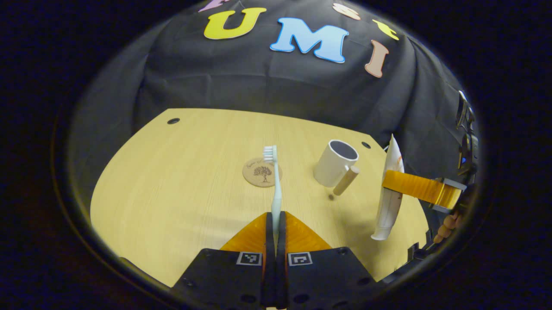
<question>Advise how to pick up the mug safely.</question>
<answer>Grip it by its handle, keeping it upright.</answer>
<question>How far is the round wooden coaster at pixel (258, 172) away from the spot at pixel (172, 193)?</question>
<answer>0.216 m</answer>
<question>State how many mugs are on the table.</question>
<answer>One</answer>
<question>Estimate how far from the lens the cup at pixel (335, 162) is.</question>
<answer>0.288 m</answer>
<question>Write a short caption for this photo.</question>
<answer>Gripper holding a toothbrush above a desk</answer>
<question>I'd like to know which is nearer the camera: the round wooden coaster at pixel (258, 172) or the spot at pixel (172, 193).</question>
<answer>the spot at pixel (172, 193)</answer>
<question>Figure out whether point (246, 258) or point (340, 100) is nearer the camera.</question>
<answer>point (246, 258)</answer>
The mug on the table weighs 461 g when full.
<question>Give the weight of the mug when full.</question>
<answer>461 g</answer>
